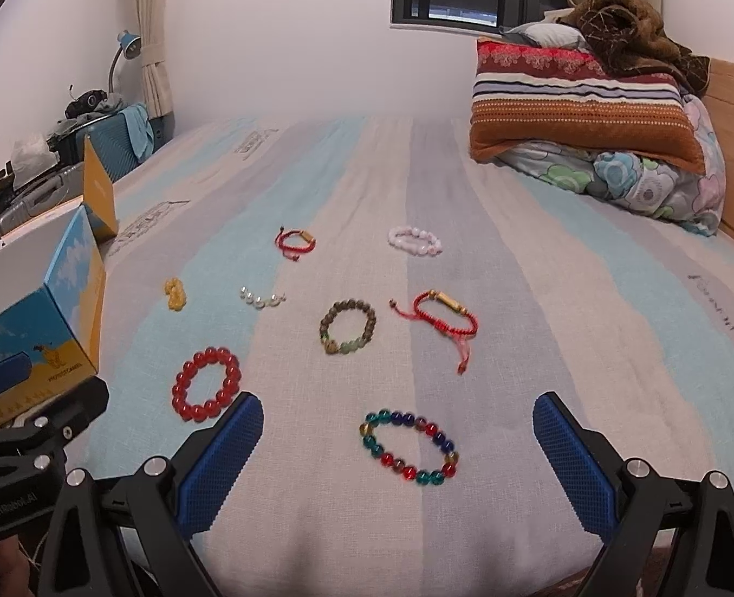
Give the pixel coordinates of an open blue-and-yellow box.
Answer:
(41,331)

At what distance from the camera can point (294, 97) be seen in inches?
44.61

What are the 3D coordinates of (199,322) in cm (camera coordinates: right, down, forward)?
(-17.9, 2.4, 32.4)

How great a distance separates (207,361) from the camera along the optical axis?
0.929 feet

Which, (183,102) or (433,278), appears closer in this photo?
(433,278)

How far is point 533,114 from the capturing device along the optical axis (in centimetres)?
68.3

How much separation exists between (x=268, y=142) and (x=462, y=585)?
3.805 feet

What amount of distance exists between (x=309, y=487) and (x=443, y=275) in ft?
0.902

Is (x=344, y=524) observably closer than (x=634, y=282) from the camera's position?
Yes

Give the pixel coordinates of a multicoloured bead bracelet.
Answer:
(409, 445)

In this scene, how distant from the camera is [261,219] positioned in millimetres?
537

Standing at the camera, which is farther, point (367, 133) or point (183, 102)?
point (183, 102)

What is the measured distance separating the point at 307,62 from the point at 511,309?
1.237 meters

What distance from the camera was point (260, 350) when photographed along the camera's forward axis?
0.967 feet

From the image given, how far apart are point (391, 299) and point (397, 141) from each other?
2.579 feet

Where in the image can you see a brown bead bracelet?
[348, 326]

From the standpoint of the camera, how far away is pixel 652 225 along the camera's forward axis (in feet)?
1.844

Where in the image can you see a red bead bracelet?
(207, 383)

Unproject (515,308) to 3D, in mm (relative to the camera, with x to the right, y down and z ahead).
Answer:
(159, 10, 335)

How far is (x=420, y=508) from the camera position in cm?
18.5

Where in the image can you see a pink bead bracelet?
(413, 239)

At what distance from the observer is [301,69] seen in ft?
3.491
